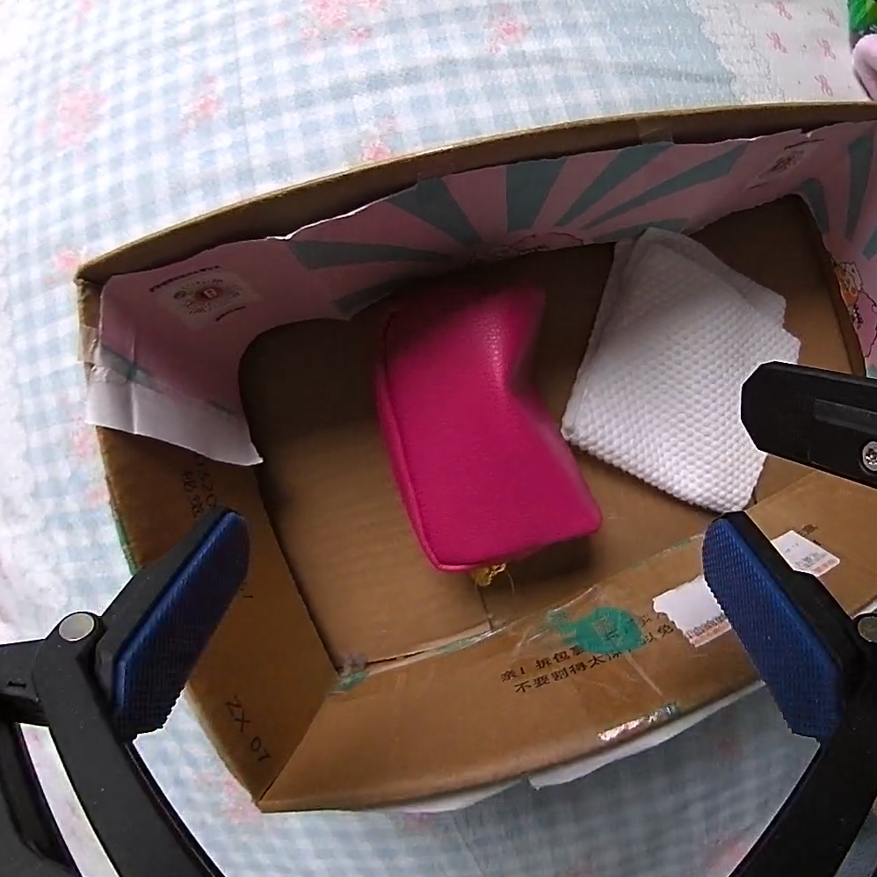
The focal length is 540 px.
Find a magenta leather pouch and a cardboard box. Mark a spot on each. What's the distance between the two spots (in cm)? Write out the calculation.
Magenta leather pouch: at (485, 470), depth ≈ 18.3 cm
Cardboard box: at (358, 676), depth ≈ 19.5 cm
Offset in the image plane ≈ 10.8 cm
Depth offset = 19.5 - 18.3 = 1.2 cm
Straight-line distance = √(offset in the image plane² + depth offset²) = √(10.8² + 1.2²) = 10.9 cm
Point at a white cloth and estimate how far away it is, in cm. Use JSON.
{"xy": [680, 331], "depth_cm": 22.0}
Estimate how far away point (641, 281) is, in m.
0.221
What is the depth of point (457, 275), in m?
0.220
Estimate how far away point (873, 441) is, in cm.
7.0
